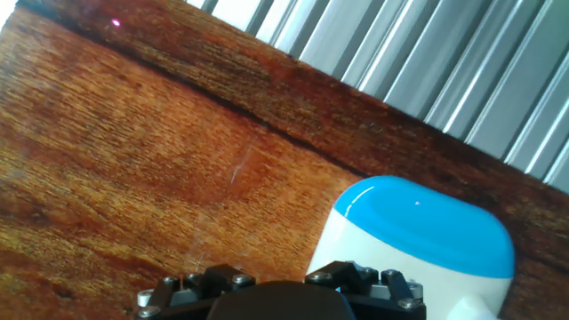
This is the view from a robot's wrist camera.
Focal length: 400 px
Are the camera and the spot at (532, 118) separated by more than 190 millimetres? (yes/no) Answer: yes
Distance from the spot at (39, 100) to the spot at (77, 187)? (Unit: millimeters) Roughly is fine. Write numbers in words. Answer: seventy-nine millimetres
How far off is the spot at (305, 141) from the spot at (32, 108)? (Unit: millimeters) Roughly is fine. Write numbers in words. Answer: two hundred thirty millimetres
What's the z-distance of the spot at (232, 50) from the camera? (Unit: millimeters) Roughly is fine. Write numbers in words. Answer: three hundred thirty-four millimetres
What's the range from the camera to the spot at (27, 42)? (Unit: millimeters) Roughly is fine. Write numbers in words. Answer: three hundred thirty-one millimetres
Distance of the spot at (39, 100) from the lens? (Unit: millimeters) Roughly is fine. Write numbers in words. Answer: three hundred thirty-six millimetres
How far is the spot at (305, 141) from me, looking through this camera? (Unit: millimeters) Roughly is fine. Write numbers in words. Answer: three hundred forty-three millimetres
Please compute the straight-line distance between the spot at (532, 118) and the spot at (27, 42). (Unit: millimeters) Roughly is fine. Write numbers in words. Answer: four hundred twenty-eight millimetres
